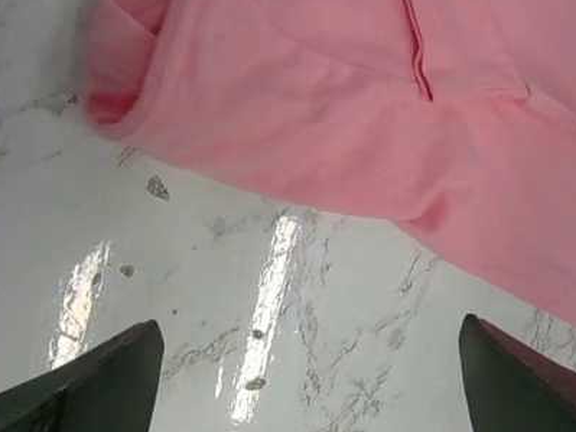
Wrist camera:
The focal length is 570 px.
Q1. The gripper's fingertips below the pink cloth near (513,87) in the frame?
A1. Yes.

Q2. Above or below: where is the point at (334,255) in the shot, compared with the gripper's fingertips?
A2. In the shot, the point at (334,255) is above the gripper's fingertips.

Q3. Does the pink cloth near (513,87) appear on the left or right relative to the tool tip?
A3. For the pink cloth near (513,87), it's right.

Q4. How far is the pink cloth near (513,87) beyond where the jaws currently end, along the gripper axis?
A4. Approximately 8.2 in.

